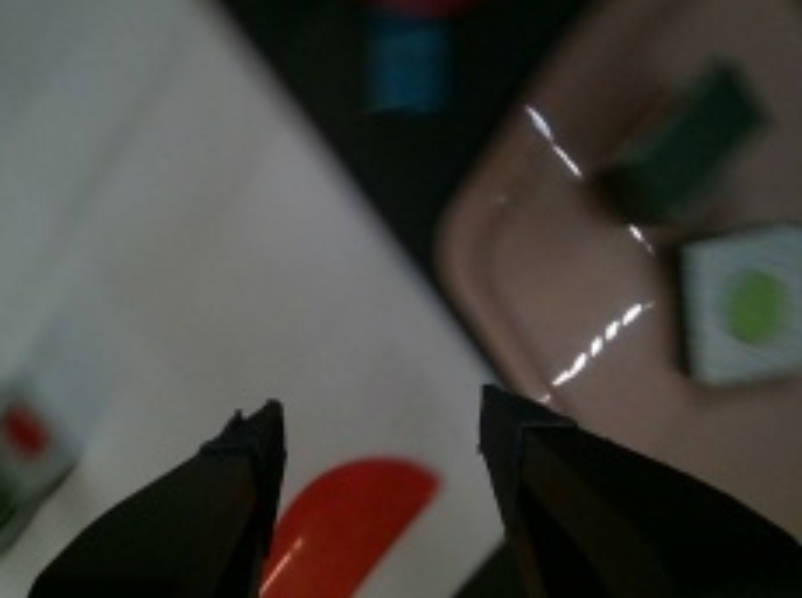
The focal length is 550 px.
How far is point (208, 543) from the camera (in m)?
0.086
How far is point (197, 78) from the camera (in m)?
0.226
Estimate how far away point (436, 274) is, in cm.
22.4
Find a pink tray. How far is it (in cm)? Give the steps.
Position in the image: (576, 305)
Opposite edges: (446, 222), (768, 222)
Size in pixels = 768 - 446 = 322 px
Real size ≈ 12.2 cm
Distance from the camera = focal length × real size / size in pixels = 550 × 12.2 / 322 = 20.8 cm
